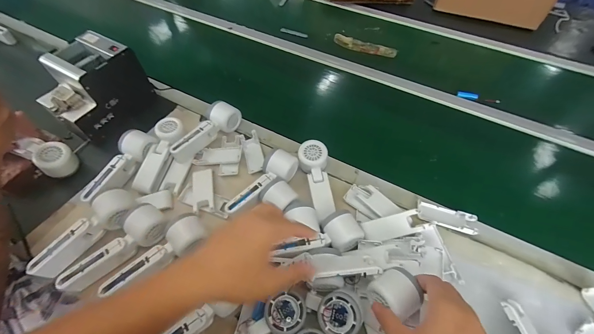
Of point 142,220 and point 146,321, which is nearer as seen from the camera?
point 146,321

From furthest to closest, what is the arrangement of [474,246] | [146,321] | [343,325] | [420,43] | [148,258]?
[420,43], [474,246], [148,258], [343,325], [146,321]

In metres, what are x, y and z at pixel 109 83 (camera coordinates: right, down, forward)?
(-0.391, -0.174, 0.555)

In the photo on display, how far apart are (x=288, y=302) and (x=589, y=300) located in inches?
18.13

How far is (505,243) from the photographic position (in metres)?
0.458

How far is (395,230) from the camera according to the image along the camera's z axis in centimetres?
45.5

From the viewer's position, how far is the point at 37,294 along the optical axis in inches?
21.95

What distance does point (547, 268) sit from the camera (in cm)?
44.3

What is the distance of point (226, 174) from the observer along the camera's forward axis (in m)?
0.548

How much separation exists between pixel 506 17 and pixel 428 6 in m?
0.259

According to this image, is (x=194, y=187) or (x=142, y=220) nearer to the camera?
(x=142, y=220)

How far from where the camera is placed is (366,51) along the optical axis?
837mm

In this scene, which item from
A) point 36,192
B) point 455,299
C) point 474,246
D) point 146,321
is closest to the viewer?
point 146,321

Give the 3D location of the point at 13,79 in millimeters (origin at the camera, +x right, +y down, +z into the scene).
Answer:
(-877, -269, 820)

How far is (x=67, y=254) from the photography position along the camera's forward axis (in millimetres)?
424

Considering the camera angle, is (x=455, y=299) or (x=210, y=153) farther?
(x=210, y=153)

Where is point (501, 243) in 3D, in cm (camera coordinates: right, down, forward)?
(35.3, 13.2, 45.8)

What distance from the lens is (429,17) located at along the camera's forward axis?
998mm

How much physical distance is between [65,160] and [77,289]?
0.257 meters

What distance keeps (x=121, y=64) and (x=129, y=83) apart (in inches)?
1.67

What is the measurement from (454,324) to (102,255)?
0.491 m

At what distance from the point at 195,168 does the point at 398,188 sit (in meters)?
0.425

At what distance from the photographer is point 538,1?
2.766 ft
